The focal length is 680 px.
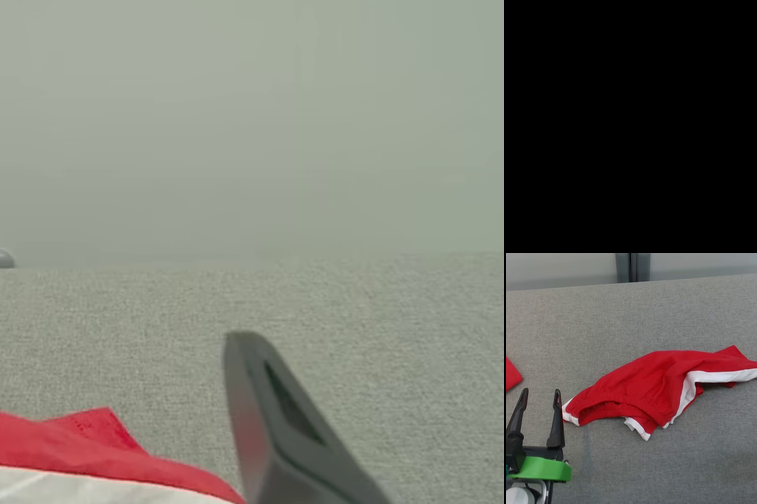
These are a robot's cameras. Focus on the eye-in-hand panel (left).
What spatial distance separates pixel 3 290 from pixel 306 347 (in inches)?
7.26

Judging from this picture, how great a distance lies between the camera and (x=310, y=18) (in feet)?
2.208

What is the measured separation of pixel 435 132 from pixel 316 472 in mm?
695

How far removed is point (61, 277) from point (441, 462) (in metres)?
0.241

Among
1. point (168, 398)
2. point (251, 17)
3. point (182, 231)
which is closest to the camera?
point (168, 398)

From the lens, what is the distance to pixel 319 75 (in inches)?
27.51

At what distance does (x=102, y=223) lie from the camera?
73.2cm

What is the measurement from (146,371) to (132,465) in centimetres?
11.4

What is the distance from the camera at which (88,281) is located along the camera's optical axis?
1.404 ft

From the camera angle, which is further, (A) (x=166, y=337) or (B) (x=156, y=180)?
(B) (x=156, y=180)

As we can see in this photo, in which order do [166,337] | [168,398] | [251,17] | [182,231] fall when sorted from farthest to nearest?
[182,231], [251,17], [166,337], [168,398]

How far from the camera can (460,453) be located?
31.3 centimetres

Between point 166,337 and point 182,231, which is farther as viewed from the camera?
point 182,231

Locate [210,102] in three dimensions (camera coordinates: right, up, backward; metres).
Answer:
(-0.040, 0.145, -0.692)

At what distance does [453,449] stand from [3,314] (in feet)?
0.782

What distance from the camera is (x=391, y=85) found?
0.715 m

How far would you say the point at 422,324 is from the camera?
0.407 m

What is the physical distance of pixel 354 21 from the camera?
0.682 m

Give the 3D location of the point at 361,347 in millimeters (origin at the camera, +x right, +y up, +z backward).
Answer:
(55, -50, -382)

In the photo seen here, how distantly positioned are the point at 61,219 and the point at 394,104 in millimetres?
347

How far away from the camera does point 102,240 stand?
0.741 metres

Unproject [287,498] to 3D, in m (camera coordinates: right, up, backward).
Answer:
(0.004, -0.030, -0.085)
